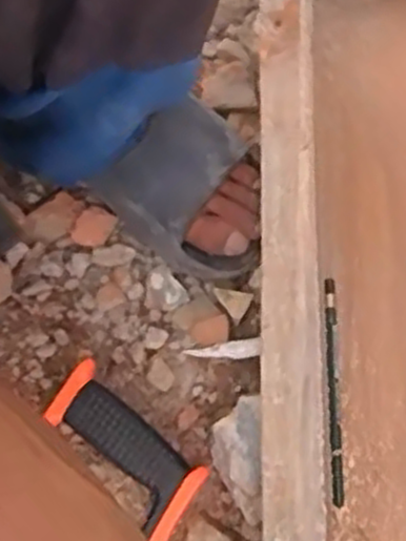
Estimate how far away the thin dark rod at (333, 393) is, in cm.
53.5
